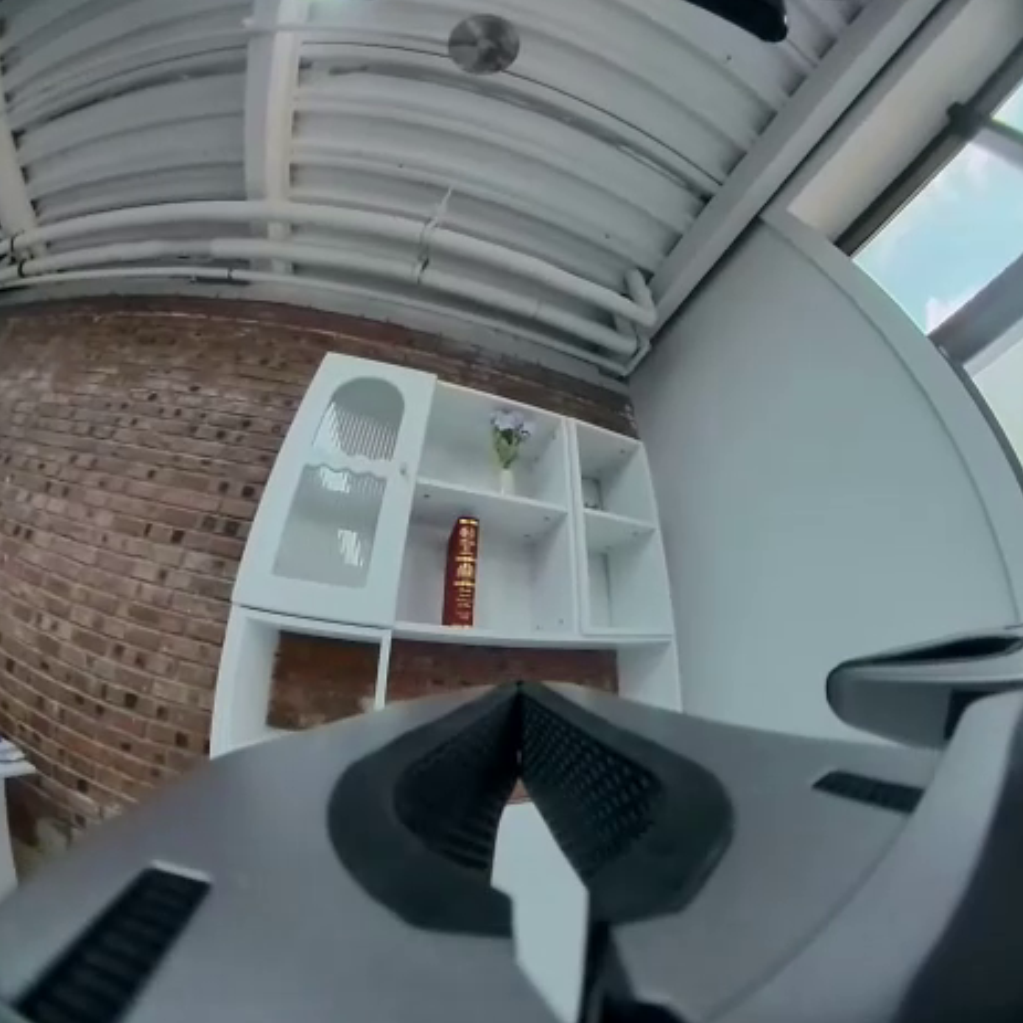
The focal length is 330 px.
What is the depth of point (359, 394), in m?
0.75
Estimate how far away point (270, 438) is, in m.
0.94
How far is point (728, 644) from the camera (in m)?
0.93
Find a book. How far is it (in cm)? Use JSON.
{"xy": [460, 568], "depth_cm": 75.1}
